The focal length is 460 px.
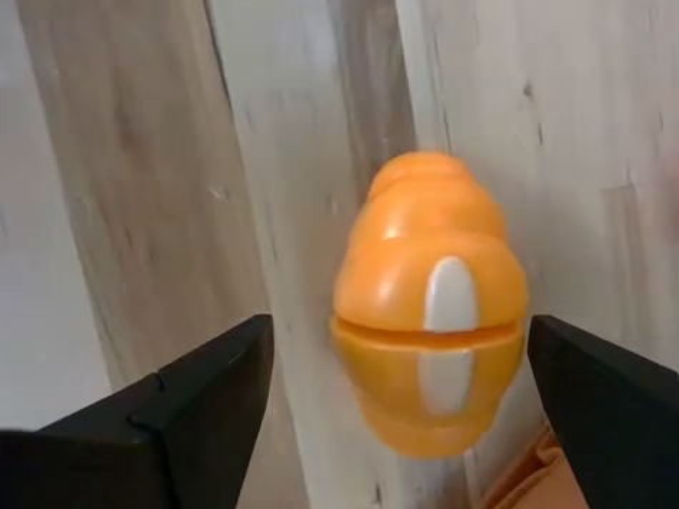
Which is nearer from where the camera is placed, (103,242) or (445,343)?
(445,343)

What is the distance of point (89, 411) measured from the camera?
6.3 cm

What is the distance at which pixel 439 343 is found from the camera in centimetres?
8.7

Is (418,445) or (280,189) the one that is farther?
(280,189)

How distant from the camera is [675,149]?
4.63 inches

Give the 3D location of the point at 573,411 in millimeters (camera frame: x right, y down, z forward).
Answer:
(45, 30, 85)

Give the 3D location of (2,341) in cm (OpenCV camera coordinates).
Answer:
(-8.5, 2.2, 12.1)

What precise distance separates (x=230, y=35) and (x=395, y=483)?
0.124m

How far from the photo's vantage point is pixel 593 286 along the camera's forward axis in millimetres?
121

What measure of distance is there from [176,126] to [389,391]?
81mm

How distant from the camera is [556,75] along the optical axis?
0.115 m

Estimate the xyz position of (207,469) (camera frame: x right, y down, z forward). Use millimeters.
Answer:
(-20, 33, 72)

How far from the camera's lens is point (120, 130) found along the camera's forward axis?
0.116 metres

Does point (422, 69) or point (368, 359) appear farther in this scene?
point (422, 69)

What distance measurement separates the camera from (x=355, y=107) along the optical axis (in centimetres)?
11.6

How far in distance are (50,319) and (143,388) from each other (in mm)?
67

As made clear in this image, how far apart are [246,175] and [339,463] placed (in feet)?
0.264

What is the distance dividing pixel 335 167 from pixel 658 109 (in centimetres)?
8.7

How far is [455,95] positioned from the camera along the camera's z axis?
0.116m

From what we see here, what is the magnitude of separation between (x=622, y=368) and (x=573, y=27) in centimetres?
8.8

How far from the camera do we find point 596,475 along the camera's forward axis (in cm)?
7.8
